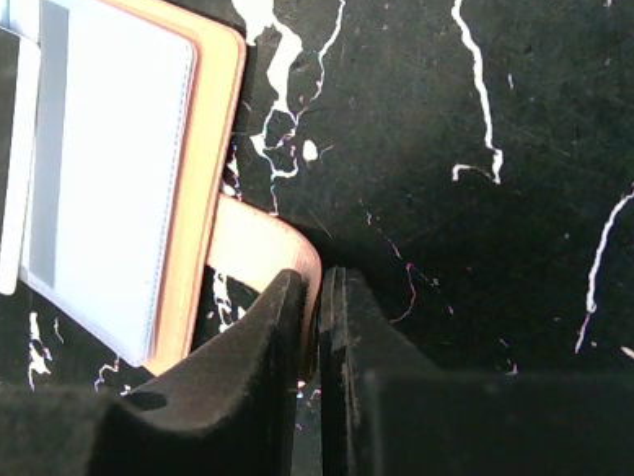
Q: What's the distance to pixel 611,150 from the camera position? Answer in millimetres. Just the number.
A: 112
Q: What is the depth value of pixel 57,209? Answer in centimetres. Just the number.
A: 18.4
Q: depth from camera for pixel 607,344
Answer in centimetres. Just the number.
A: 12.6
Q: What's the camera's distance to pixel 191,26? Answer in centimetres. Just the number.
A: 14.5
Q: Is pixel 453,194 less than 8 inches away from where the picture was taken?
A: yes
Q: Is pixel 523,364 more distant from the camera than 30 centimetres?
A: no
